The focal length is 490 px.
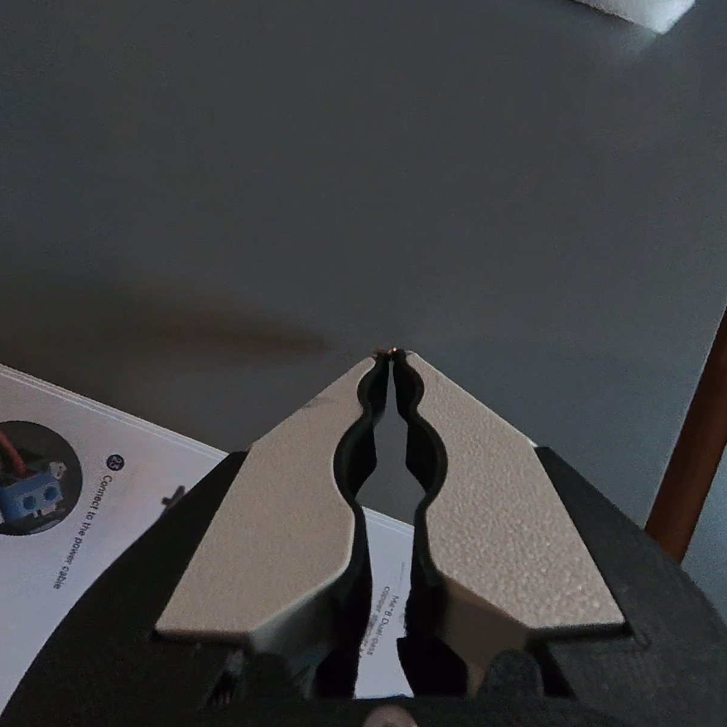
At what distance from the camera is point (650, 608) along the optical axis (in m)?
0.06

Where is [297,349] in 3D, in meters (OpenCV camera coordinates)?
(-0.021, -0.003, 0.162)

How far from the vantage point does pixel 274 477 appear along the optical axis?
0.293 feet

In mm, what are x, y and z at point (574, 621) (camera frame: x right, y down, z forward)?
(28, 35, 61)

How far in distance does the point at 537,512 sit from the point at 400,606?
0.11 metres

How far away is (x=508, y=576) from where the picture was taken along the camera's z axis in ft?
0.22

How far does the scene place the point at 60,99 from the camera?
15.6 cm

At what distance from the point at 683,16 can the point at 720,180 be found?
0.06m

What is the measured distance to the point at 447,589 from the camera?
67 millimetres

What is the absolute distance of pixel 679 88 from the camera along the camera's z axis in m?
0.17

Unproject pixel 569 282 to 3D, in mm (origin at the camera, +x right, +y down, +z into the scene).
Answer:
(73, -28, 170)

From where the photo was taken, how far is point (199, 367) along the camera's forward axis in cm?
15.9

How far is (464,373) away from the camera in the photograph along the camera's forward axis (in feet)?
0.55

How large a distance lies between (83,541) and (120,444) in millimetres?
32

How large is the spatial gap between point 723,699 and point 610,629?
13mm

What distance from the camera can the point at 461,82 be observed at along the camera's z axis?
167 millimetres
